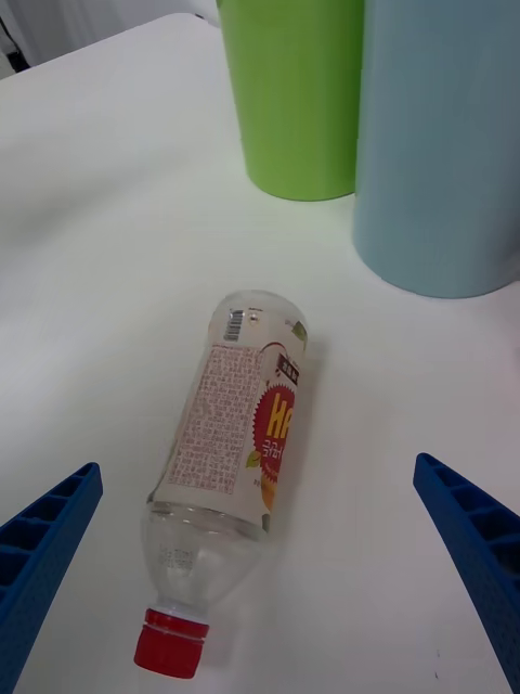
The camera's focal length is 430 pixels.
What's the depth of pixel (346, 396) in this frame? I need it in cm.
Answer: 30.2 cm
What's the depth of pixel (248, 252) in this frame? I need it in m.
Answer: 0.396 m
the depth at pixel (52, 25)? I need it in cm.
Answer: 165.2 cm
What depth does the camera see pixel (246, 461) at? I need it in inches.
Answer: 8.8 in
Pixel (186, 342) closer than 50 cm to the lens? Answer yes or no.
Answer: yes
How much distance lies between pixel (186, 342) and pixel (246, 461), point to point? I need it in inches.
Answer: 5.9 in
